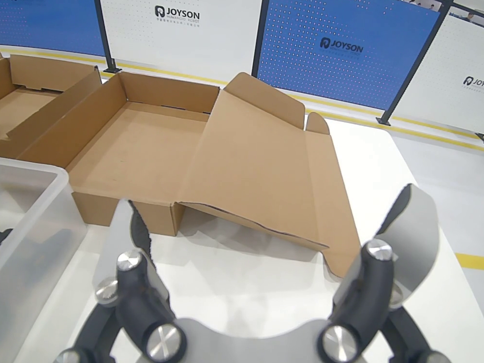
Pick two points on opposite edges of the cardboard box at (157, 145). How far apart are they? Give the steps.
Actual size ≈ 48.2 cm
Edges: (54, 124), (344, 185)
Size in pixels = √((344 - 54)² + (185 - 124)²) = 296 px
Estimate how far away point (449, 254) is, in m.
0.36
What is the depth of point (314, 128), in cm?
53.2
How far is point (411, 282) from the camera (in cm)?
8.0
